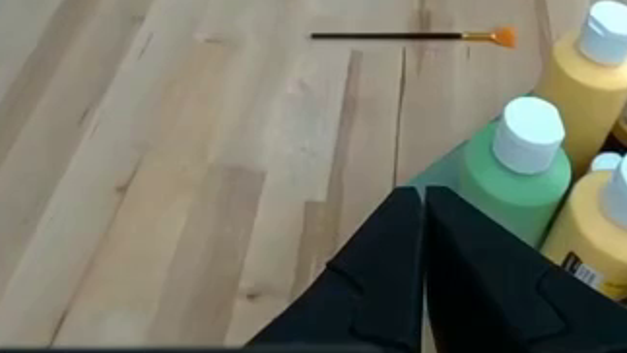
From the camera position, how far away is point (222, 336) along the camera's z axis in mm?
376

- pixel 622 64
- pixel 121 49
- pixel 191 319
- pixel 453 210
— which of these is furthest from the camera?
pixel 121 49

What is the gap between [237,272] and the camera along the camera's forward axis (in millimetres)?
400

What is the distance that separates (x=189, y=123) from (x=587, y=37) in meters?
0.28

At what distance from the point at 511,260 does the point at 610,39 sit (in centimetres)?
26.6

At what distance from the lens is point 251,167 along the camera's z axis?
44.8 cm

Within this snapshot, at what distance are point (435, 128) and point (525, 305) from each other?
16.25 inches

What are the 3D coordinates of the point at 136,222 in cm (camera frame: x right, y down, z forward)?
(-11.1, 2.8, 42.1)

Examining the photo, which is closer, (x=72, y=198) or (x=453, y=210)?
(x=453, y=210)

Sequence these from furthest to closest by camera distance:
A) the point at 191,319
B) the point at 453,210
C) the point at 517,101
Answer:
the point at 191,319
the point at 517,101
the point at 453,210

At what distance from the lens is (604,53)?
304mm

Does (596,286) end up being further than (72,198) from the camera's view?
No

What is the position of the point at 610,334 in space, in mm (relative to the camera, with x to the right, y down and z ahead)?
(28, 15, 59)

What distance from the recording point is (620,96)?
0.32 metres

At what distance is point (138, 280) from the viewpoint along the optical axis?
1.302ft

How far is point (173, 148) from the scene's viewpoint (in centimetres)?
45.6

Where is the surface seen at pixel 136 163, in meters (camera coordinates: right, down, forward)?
(-0.120, -0.010, 0.448)

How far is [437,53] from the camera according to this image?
0.52 metres

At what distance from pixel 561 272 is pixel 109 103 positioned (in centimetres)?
44.9

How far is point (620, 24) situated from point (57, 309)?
0.35 metres

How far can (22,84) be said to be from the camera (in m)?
0.49

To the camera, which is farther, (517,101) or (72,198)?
(72,198)

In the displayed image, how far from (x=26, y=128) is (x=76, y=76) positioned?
5.7 cm
